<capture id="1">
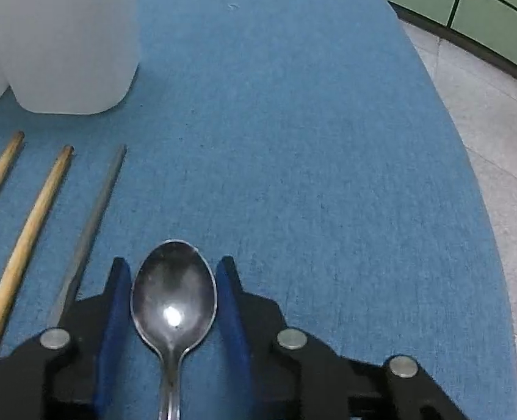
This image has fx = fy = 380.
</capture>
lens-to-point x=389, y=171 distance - 174 mm
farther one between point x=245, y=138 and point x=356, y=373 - point x=245, y=138
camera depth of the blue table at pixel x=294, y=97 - 195 mm
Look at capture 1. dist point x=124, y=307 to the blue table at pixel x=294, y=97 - 141 mm
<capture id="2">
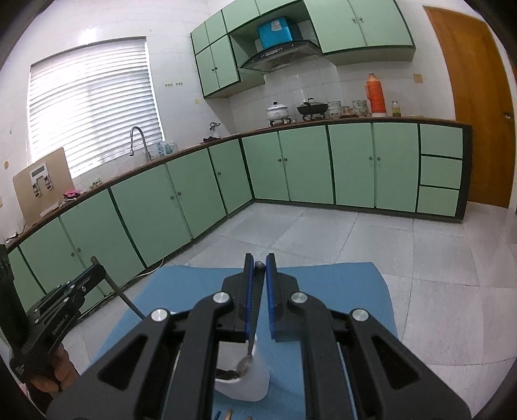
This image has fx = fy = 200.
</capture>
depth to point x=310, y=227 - 1544 mm
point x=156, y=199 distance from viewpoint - 1360 mm
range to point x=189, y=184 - 1579 mm
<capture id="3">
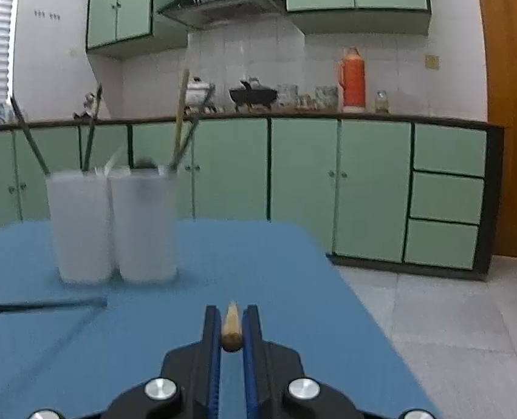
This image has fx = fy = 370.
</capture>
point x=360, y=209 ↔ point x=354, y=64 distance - 737 mm
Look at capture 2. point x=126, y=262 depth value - 1212 mm
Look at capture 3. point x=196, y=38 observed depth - 2555 mm
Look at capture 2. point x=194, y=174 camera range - 1608 mm
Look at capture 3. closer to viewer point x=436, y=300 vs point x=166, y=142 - point x=436, y=300
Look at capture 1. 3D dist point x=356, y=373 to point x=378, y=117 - 150 mm
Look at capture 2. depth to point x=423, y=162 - 1026 mm
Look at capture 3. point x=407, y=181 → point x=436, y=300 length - 581 mm
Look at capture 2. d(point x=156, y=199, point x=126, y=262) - 545 mm
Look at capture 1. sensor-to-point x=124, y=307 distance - 104 mm
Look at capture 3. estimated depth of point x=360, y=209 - 1825 mm
